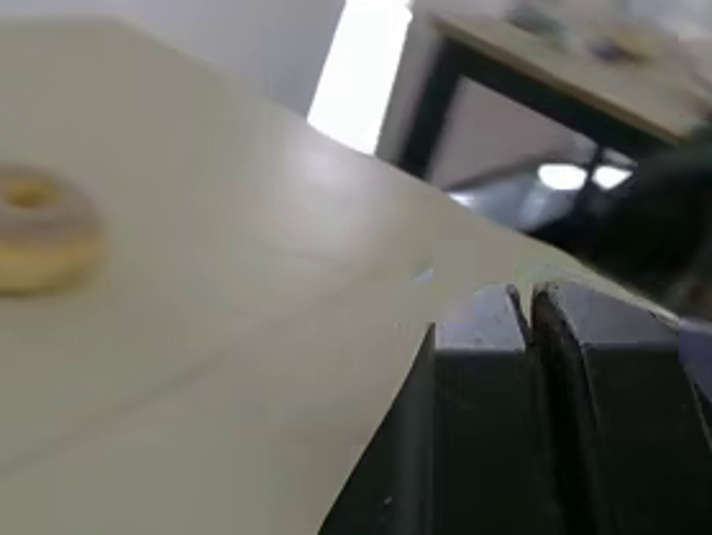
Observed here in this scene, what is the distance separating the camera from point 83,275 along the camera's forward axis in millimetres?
495

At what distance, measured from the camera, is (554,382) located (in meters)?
0.074

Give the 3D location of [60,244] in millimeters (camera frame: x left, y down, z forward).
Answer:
(134, -11, 471)

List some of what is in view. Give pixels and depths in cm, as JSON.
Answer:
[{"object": "doughnut", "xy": [8, 229], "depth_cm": 45.3}]

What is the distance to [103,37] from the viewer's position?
0.810 meters

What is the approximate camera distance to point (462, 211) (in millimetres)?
759

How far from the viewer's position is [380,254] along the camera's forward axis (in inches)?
24.73

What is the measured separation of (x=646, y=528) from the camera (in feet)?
0.201

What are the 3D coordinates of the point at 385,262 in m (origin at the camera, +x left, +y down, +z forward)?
(-0.019, -0.003, 0.623)

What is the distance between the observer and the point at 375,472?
0.230 feet

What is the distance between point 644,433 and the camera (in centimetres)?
6.8
